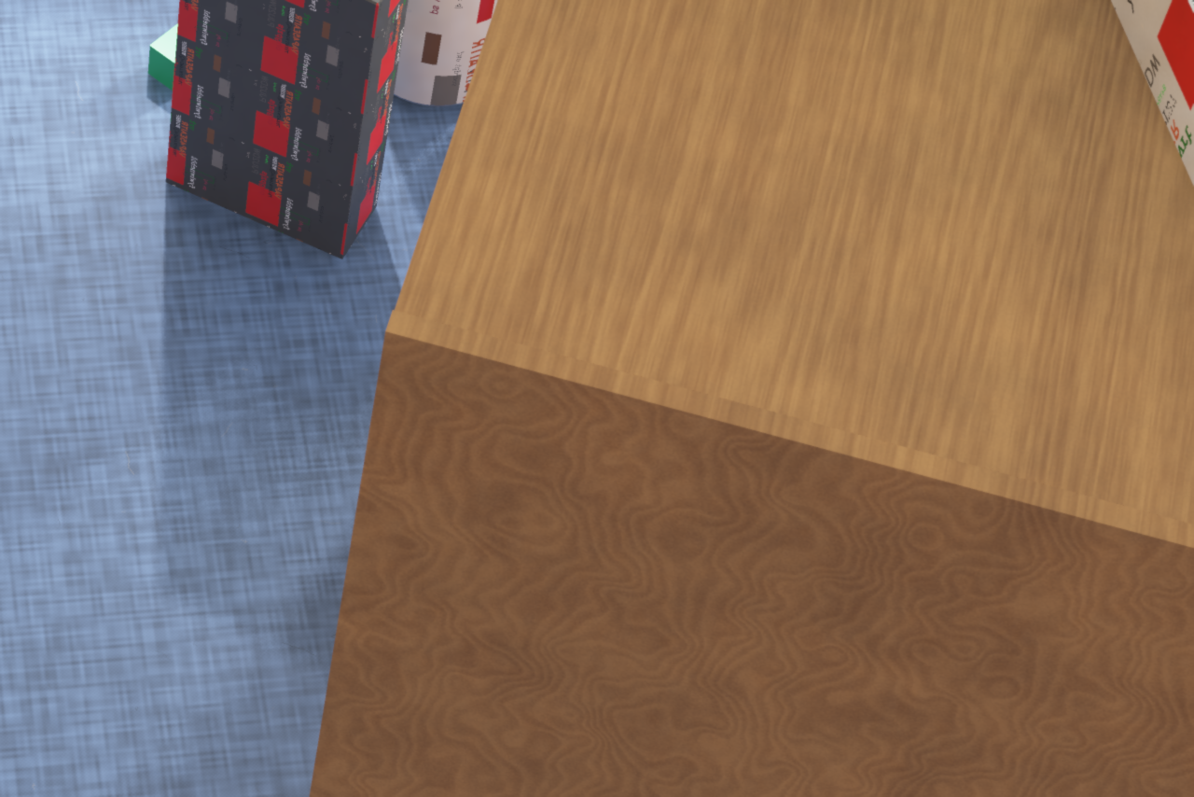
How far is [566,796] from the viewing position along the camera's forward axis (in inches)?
47.27

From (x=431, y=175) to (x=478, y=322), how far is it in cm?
69.8

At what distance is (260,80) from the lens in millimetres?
1604

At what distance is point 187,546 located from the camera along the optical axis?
156.3 cm

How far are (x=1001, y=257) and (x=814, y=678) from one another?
0.497 ft

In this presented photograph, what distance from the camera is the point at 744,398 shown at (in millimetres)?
1026

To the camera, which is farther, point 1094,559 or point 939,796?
point 939,796

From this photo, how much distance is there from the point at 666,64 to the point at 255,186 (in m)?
0.590

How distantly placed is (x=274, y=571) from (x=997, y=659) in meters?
0.553

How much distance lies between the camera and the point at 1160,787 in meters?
1.118

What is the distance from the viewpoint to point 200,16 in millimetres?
1588

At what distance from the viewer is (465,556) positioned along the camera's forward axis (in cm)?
110.1

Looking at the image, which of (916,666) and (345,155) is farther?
(345,155)

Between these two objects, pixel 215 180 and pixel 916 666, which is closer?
pixel 916 666

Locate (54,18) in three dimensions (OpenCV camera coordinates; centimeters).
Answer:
(-27.8, -19.5, 174.5)

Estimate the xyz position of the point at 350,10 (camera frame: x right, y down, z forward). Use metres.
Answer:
(-0.112, -0.176, 1.544)

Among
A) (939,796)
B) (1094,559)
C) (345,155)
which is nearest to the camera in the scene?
(1094,559)

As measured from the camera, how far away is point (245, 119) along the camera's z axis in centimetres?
162.9

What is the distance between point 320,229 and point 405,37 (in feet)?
0.371

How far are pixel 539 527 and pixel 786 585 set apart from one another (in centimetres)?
8.0

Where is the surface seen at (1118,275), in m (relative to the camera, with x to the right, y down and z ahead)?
(0.165, -0.039, 1.079)

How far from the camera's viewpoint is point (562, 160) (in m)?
1.073

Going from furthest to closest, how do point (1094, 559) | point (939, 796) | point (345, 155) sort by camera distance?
1. point (345, 155)
2. point (939, 796)
3. point (1094, 559)
